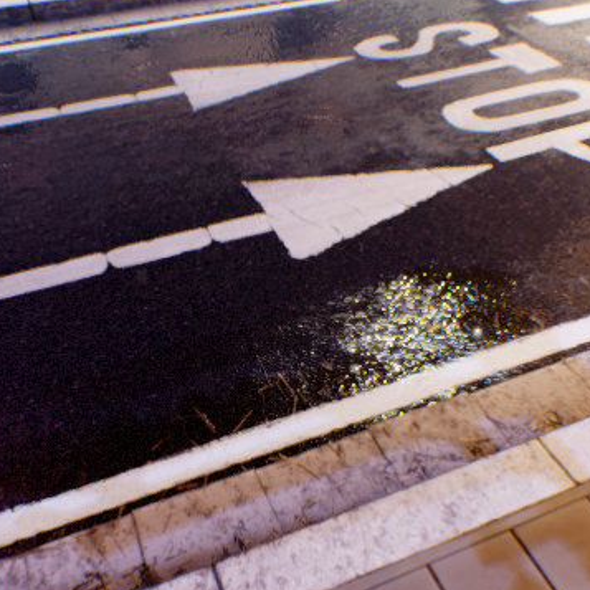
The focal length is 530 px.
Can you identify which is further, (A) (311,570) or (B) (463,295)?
(B) (463,295)

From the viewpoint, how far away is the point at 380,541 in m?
1.82

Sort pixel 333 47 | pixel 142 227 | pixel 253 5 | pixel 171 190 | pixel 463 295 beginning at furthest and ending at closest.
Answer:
pixel 253 5 > pixel 333 47 > pixel 171 190 > pixel 142 227 > pixel 463 295

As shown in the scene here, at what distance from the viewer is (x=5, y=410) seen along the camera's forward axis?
7.77 ft

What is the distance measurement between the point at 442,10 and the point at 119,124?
4036mm

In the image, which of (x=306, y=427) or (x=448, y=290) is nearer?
(x=306, y=427)

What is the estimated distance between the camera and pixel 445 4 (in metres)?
6.60

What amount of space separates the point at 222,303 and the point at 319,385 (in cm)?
77

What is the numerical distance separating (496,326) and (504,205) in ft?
3.78

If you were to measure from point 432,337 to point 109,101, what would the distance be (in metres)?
3.53

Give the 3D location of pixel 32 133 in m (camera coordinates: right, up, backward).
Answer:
(-2.12, 1.28, -4.27)

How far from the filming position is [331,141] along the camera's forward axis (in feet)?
14.1

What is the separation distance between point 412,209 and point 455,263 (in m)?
0.57

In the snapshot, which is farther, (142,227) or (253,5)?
(253,5)

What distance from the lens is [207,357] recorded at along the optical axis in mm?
2666

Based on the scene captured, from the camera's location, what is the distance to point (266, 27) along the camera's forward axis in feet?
19.7

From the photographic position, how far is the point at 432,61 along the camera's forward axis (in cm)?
542

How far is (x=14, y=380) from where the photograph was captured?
8.19 ft

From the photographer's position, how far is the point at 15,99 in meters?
4.68

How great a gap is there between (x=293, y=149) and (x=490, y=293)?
190 cm

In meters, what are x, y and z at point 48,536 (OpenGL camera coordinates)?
(-0.99, -0.97, -1.95)

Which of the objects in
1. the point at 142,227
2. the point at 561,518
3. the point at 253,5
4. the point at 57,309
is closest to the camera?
the point at 561,518

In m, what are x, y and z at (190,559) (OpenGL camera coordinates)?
(-0.40, -1.02, -1.90)
